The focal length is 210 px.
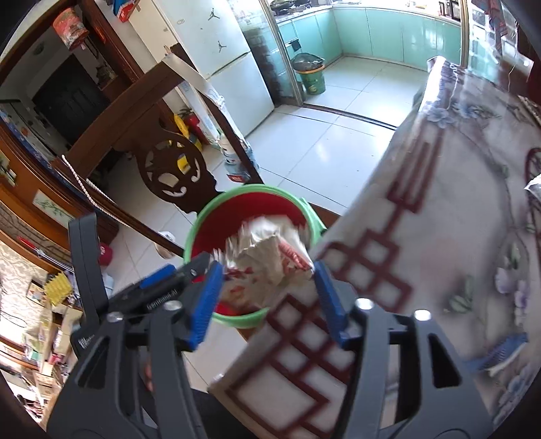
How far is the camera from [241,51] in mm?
1193

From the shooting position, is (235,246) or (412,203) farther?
(412,203)

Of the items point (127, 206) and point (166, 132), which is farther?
point (127, 206)

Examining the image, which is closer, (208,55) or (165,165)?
(165,165)

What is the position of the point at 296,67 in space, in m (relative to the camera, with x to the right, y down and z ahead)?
(0.236, -1.264, 1.492)

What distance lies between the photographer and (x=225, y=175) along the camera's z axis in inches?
57.47

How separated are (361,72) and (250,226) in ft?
7.836

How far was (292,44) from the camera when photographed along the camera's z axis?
1.478 meters

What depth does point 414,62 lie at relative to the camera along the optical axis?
4.754 feet

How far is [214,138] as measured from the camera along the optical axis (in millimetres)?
607

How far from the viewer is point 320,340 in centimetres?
15.8

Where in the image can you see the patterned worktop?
(456, 220)

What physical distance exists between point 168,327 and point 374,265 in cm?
18.0

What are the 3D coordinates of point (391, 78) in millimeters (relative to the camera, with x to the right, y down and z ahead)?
(1226, -1341, 1502)

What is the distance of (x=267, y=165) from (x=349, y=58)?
6.610 ft

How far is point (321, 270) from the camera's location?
10.6 cm

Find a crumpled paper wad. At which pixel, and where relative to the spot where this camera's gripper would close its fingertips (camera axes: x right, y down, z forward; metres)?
(267, 253), offset (-0.002, -0.013, -0.012)

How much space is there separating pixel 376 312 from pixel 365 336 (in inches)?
0.56

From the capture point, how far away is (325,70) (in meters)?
1.909
